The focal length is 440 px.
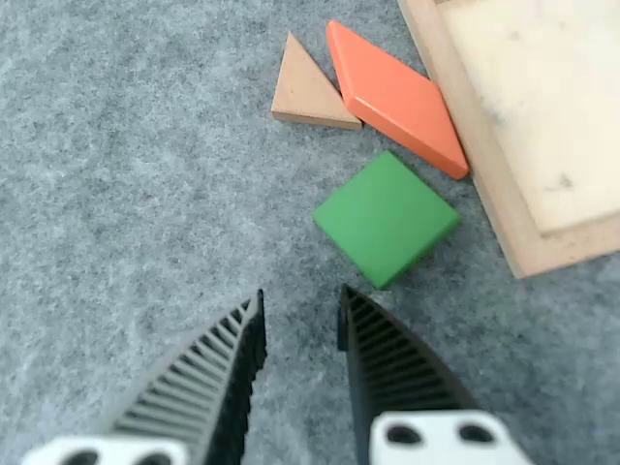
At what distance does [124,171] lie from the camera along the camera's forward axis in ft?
0.550

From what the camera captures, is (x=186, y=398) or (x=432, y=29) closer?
(x=186, y=398)

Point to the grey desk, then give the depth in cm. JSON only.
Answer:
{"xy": [117, 194], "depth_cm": 16.6}

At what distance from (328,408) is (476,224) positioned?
0.249 feet

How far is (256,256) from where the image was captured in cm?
15.4

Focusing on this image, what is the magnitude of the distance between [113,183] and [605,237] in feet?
0.549

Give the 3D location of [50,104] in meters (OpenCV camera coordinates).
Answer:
(-0.101, -0.050, 0.179)

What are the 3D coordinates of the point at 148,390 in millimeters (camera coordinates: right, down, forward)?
(-30, 33, 88)

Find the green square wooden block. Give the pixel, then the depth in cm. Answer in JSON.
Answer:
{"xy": [387, 218], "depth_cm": 13.6}

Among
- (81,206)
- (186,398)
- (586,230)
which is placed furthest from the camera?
(81,206)

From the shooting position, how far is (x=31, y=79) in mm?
184

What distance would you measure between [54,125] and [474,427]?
0.586 ft

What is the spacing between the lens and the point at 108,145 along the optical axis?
171 mm

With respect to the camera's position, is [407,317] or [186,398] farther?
[407,317]

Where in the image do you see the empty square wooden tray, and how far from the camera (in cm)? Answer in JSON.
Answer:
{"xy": [484, 185], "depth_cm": 14.0}

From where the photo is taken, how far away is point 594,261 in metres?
0.139

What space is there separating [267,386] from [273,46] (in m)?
0.125

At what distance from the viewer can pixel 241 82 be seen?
0.170 meters

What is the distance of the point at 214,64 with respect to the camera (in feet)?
0.569

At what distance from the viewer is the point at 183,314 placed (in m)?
0.153
